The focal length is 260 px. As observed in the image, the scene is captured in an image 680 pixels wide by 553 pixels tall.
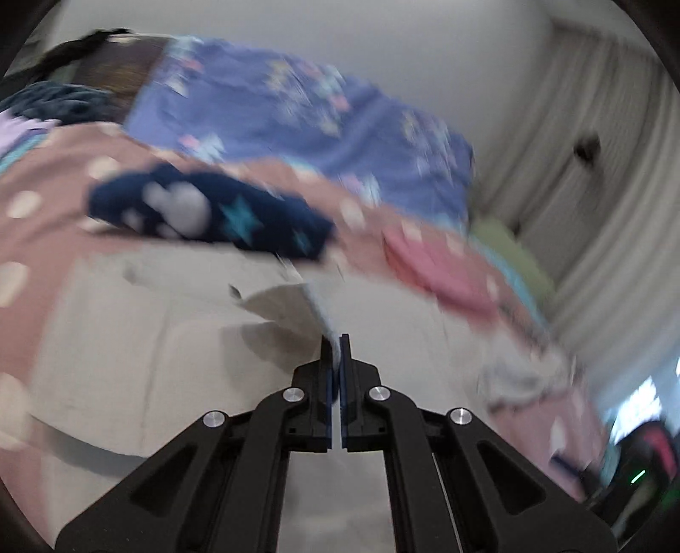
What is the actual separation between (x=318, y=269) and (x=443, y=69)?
1338 mm

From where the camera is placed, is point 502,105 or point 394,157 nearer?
point 394,157

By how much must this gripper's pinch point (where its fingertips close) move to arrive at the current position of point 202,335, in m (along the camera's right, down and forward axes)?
(-0.121, 0.017, 0.081)

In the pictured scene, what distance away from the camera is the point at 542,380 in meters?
0.362

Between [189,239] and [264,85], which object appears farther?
[264,85]

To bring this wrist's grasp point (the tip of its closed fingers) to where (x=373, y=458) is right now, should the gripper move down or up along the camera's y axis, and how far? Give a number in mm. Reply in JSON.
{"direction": "down", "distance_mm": 123}

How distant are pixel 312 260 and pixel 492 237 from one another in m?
1.121

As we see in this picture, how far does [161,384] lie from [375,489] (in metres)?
0.192

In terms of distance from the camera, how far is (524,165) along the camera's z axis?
113.5cm

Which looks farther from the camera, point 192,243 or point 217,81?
point 217,81

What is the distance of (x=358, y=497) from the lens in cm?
15.6

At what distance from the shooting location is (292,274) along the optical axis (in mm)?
328

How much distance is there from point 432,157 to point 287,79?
71.4 cm

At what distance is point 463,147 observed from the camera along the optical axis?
3.670 feet

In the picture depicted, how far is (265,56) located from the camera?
0.682m

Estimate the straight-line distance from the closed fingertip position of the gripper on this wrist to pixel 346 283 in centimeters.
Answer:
23.2

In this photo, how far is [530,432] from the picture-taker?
259mm

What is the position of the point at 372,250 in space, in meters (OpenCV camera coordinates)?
(0.079, -0.062, 0.594)

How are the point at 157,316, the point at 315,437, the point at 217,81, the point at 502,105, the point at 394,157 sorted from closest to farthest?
1. the point at 315,437
2. the point at 157,316
3. the point at 217,81
4. the point at 394,157
5. the point at 502,105

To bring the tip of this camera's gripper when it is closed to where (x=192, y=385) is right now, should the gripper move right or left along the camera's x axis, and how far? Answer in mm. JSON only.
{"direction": "left", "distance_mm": 115}

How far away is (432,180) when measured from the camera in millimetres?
1077

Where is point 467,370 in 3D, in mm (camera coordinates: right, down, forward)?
(178, 126, 313)

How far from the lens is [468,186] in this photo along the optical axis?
116.6cm

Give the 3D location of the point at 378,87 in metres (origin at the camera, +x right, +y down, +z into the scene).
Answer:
(0.169, -0.785, 0.871)

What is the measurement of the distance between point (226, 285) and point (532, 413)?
478 millimetres

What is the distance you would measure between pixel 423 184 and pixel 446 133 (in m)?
0.332

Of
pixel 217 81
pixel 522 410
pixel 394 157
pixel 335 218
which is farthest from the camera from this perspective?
pixel 394 157
